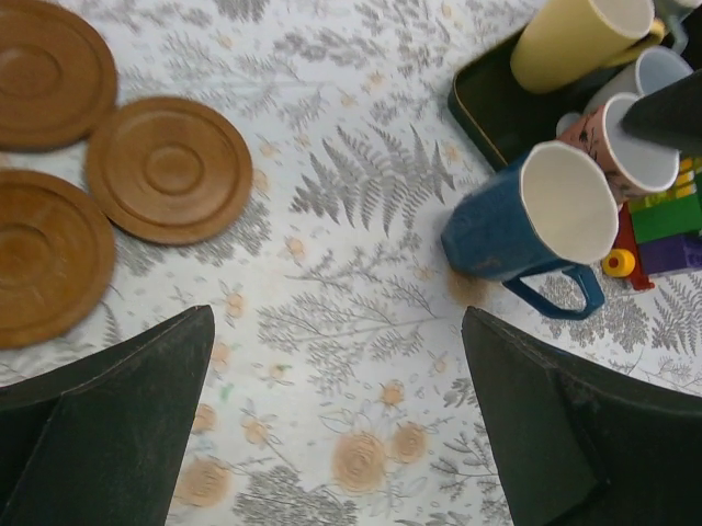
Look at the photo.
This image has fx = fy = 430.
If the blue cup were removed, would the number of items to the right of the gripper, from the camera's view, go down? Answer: Yes.
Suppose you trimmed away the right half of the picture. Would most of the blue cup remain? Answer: No.
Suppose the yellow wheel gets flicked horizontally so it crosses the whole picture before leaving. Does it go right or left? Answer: Left.
